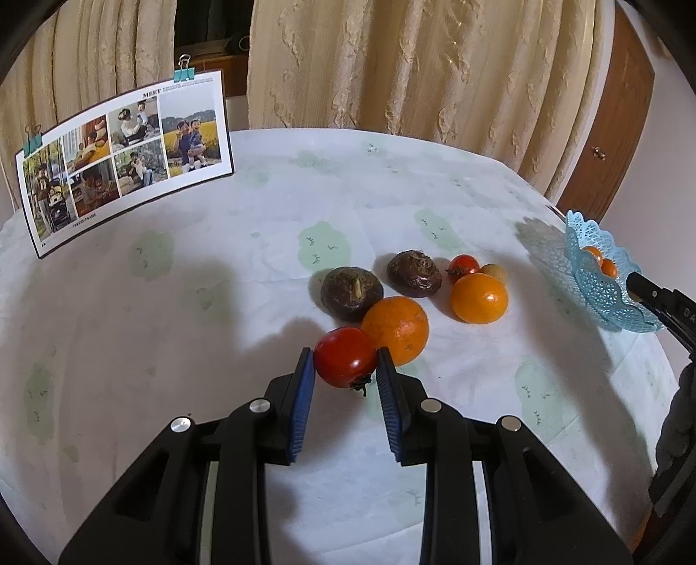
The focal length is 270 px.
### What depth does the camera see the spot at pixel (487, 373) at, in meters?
The spot at pixel (487, 373) sits about 0.154 m away.

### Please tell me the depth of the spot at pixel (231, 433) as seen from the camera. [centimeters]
It's about 6.2 cm away.

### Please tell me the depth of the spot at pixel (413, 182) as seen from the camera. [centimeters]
32.5 cm from the camera.

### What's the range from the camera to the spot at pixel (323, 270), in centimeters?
I'd estimate 19.7 cm.

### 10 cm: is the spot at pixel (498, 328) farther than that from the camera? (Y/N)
Y

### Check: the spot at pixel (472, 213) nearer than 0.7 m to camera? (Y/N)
Y

